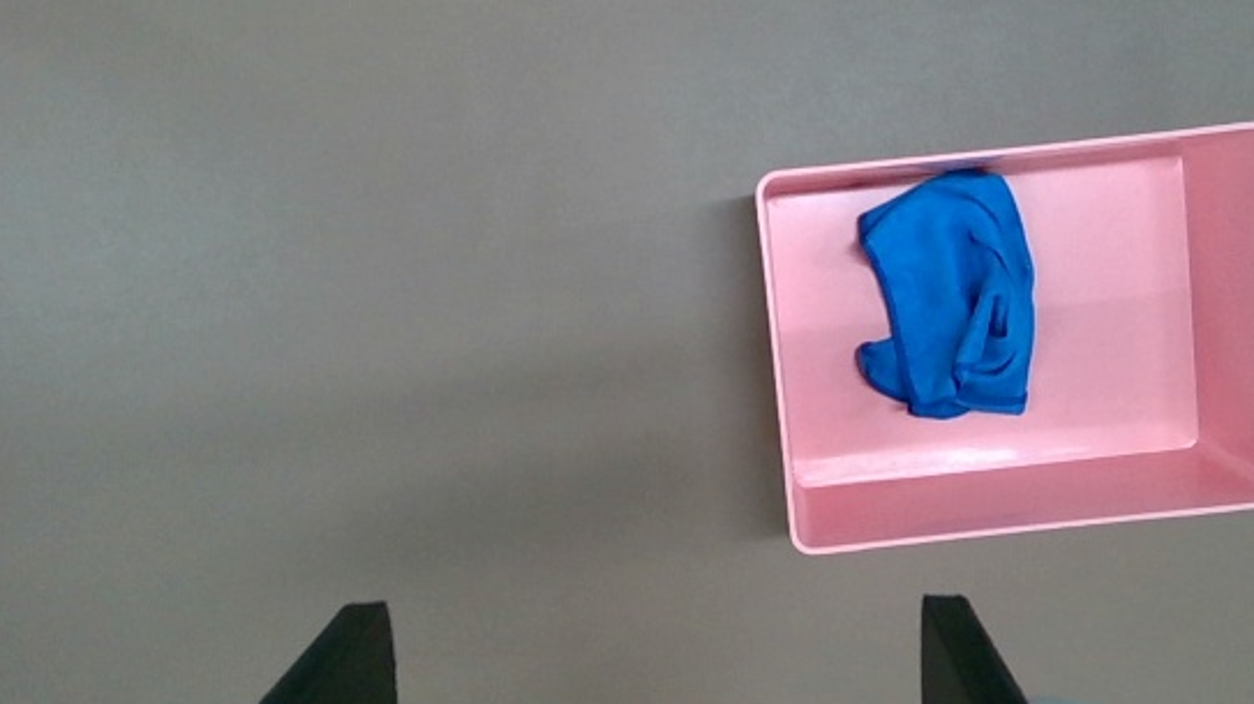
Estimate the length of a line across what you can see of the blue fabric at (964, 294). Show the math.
Actual span ≈ 10.0 cm
Edge pixels: (883, 294), (1031, 294)
Span in pixels = 1031 - 883 = 148 px
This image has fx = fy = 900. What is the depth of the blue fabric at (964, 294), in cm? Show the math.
Depth = focal length * actual span / span in pixels = 900 * 10.0 / 148 = 60.8 cm
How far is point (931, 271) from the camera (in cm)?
62.0
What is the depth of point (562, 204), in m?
0.643
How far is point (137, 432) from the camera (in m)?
0.661
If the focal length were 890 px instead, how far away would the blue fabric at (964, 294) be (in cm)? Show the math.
Depth = focal length * actual span / span in pixels = 890 * 10.0 / 148 = 60.1 cm
